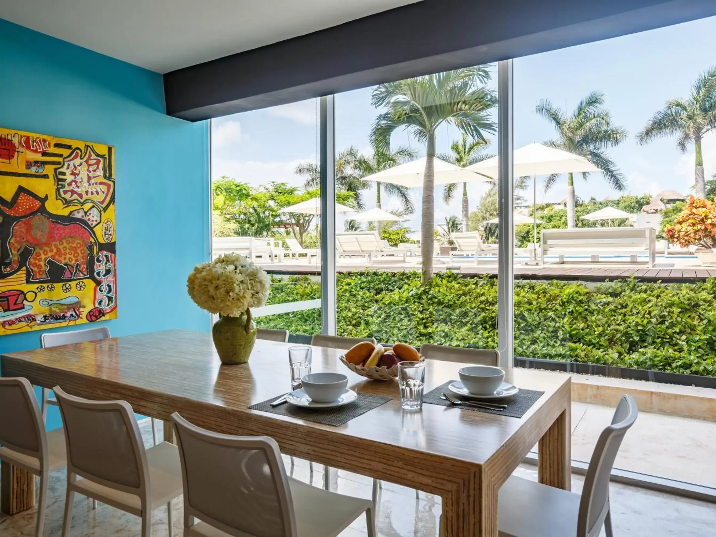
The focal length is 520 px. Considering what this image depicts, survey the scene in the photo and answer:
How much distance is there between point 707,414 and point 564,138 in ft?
5.44

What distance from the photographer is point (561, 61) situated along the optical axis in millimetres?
2917

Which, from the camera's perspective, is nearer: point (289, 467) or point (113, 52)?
point (289, 467)

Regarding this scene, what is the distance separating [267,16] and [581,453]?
3152 millimetres

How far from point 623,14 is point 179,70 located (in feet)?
10.3

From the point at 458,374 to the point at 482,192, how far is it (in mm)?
1644

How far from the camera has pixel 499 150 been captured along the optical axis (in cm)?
312

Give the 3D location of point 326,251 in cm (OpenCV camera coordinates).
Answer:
(-24, -13, 391)

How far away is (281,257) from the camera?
4201 mm

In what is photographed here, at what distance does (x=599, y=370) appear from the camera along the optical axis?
2913mm

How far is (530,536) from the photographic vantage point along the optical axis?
1.47 metres

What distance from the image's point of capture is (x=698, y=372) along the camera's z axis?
2654 mm

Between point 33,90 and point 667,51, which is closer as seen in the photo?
point 667,51

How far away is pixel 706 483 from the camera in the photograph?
261cm

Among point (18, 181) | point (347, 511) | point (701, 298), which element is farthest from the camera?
point (18, 181)

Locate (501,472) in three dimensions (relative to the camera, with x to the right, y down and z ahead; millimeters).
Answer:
(361, 513, 1290)

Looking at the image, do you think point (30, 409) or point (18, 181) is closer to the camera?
point (30, 409)

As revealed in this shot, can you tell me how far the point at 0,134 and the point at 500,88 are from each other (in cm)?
299

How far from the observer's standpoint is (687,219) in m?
2.64

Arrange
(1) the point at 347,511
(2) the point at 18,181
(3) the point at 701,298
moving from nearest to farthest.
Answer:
(1) the point at 347,511
(3) the point at 701,298
(2) the point at 18,181

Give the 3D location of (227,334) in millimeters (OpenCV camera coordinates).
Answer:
(-568, 286, 2246)

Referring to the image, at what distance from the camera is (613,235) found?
9.30 feet

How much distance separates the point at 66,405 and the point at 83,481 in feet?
1.18
